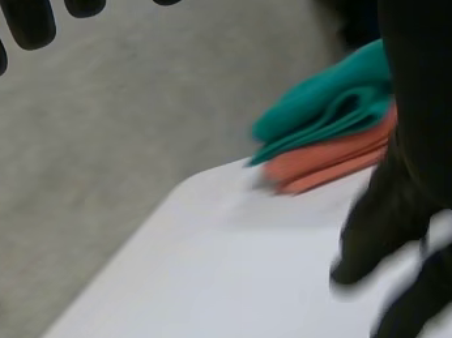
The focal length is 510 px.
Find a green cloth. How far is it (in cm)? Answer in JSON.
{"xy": [344, 101], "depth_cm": 58.1}
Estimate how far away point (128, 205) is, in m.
0.873
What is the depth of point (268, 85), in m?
1.327
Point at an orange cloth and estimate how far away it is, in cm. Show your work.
Position in the image: (306, 169)
Edge pixels: (330, 140), (345, 175)
Apparent size = √((345 − 330)² + (175 − 140)²) = 38 px
Physical size ≈ 4.5 cm
Distance = focal length × physical size ÷ apparent size = 510 × 4.5 ÷ 38 = 60.4 cm
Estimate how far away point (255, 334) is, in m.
0.444
